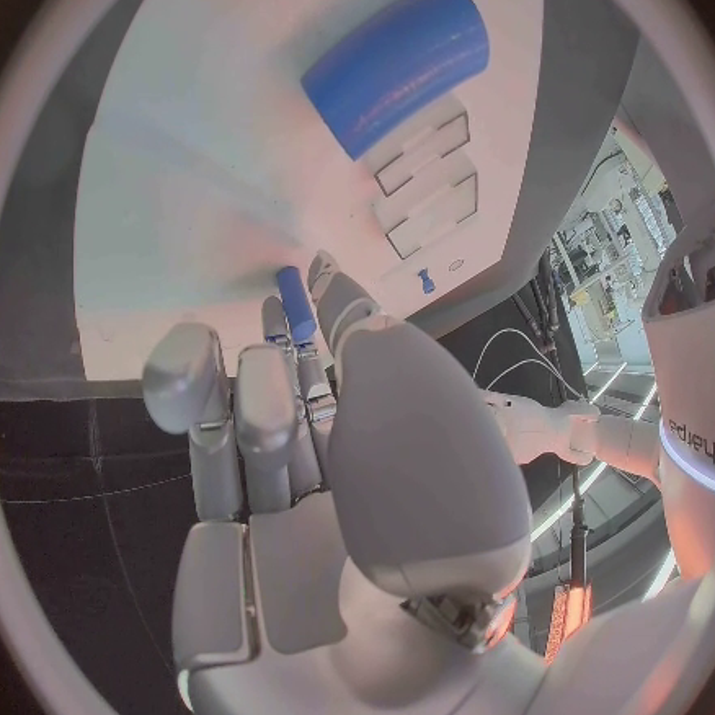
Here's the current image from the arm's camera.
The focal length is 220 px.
Quick one: the spot at pixel (387, 121) or the small blue peg at pixel (293, 304), which is farther out from the camera?
(1) the small blue peg at pixel (293, 304)
(2) the spot at pixel (387, 121)
(1) the small blue peg at pixel (293, 304)

Between the spot at pixel (495, 283) and the spot at pixel (276, 252), which is further from where the shot was taken?
(1) the spot at pixel (495, 283)
(2) the spot at pixel (276, 252)
(1) the spot at pixel (495, 283)

From the camera's point of view, which is nearer: the spot at pixel (257, 294) or the spot at pixel (420, 312)?
(1) the spot at pixel (257, 294)
(2) the spot at pixel (420, 312)
(1) the spot at pixel (257, 294)

From where this photo was taken, how far away is the spot at pixel (472, 275)?
(1) 30 cm
(2) 47 cm
(3) 20 cm
(1) 30 cm

